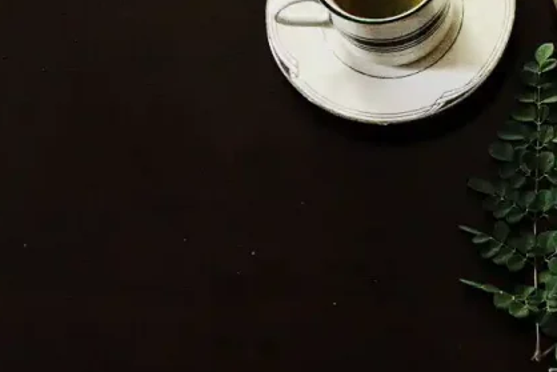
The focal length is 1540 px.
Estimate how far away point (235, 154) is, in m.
0.96
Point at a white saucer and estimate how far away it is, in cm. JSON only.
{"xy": [415, 79], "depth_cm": 93.9}
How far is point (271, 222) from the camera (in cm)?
94.4
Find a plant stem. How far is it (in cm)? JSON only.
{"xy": [536, 186], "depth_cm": 90.3}
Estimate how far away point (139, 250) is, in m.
0.95
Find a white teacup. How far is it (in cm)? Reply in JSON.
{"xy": [379, 31], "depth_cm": 88.1}
